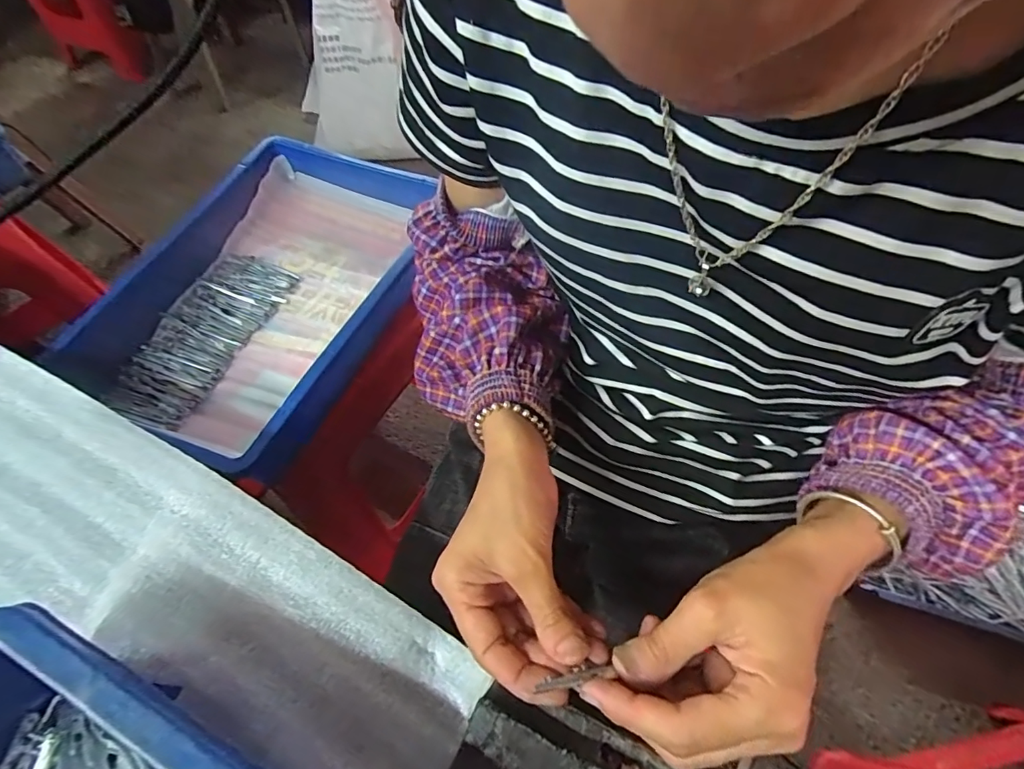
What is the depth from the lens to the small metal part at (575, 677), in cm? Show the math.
Edge pixels: (534, 690), (615, 669)
Actual size parallel to the image plane ≈ 3.9 cm
Apparent size = √((615 - 534)² + (690 - 669)²) = 84 px
Focal length ≈ 500 px
Distance from the camera = focal length × actual size / apparent size = 500 × 3.9 / 84 = 23.2 cm
